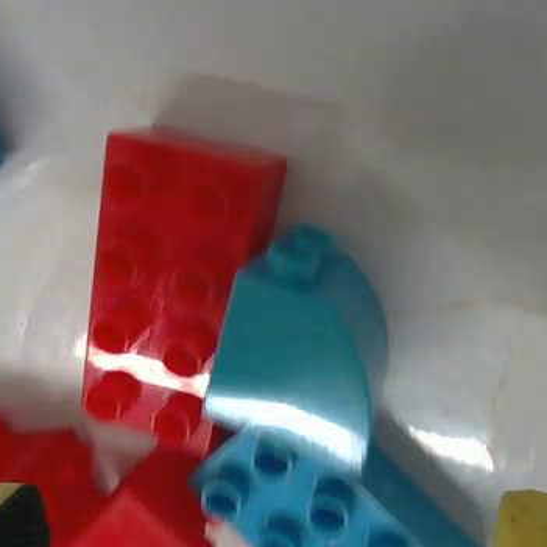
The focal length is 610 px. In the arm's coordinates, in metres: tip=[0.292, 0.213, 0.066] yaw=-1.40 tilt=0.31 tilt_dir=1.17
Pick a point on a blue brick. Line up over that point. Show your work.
Blue brick: pixel (348, 539)
Spot straight below the gripper: (295, 452)
Offset right in the picture: about 0.009 m
Offset up in the picture: about -0.027 m
Picture right, in the arm's axes = (cos(yaw), sin(yaw)) = (cos(-1.40), sin(-1.40)) = (0.170, -0.985)
Picture up, in the arm's axes = (-sin(yaw), cos(yaw)) = (0.985, 0.170)
Move = offset right * picture right + offset up * picture up = 0.009 * (0.170, -0.985) + (-0.027) * (0.985, 0.170) = (-0.025, -0.013) m
New position = tip + move = (0.292, 0.213) + (-0.025, -0.013) = (0.267, 0.200) m
Length of the move = sqrt((-0.025)^2 + (-0.013)^2) = 0.028 m
Lined up to begin with (within 0.02 m)? 0.028 >= 0.02, so no
